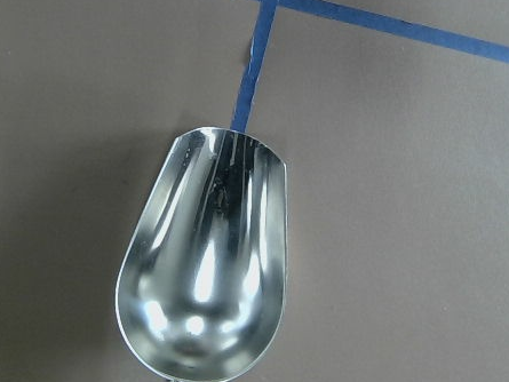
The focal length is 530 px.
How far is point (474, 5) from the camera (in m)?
0.34
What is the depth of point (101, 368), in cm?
34.7
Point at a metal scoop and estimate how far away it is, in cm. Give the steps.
Position in the image: (200, 292)
Endpoints: (119, 275), (285, 275)
Size in the image = 285 − 119 = 166 px
True size ≈ 9.9 cm
Depth = focal length × true size / size in the image = 530 × 9.9 / 166 = 31.6 cm
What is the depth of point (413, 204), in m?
0.35
